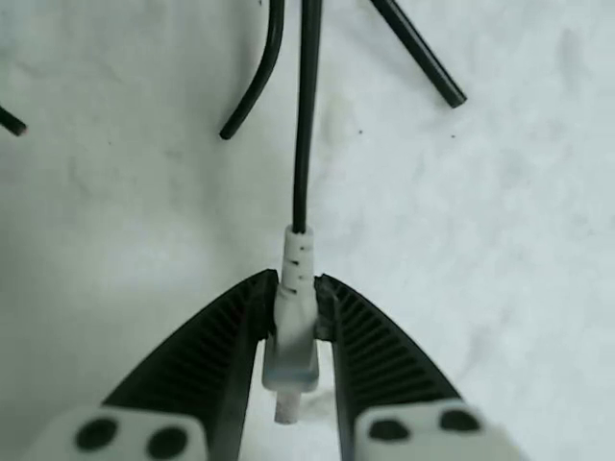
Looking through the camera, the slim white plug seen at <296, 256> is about 4.5 in away.
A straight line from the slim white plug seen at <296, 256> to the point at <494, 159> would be 2.8 in long.
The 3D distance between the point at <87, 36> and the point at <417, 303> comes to 5.3 in.
